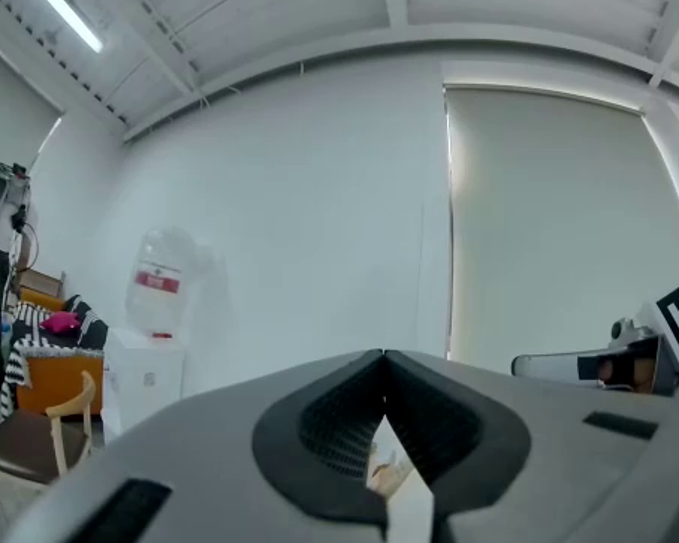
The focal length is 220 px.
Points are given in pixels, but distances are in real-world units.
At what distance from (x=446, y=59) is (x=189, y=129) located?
229.5 cm

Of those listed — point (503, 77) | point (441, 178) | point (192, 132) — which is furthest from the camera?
point (192, 132)

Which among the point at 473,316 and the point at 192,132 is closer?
the point at 473,316

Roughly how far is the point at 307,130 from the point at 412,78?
27.98 inches

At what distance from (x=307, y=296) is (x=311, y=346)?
0.581ft

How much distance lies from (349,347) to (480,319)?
528mm

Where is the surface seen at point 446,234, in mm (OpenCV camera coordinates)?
(373, -127, 724)

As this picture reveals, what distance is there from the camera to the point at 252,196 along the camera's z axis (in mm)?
1117

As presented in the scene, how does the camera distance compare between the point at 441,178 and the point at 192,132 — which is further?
the point at 192,132

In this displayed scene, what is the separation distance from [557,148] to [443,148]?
0.77 metres

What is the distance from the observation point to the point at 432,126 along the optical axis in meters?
0.86

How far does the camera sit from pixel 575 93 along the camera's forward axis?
72.4cm

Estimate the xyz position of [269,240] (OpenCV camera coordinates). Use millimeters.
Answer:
(-307, -133, 989)

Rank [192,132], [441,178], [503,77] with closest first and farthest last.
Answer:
[441,178] → [503,77] → [192,132]

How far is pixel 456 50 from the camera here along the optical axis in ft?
3.16

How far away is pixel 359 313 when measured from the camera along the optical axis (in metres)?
0.76

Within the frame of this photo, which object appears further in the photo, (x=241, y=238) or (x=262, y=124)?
(x=262, y=124)

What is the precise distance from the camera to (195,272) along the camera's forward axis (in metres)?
1.07

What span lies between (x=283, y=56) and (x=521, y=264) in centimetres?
205.8

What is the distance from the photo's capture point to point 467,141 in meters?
0.98

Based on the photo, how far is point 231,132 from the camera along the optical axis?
1432 millimetres

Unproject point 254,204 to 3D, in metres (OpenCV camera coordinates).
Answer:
(-0.429, -0.325, 1.091)

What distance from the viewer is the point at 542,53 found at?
72.6 cm
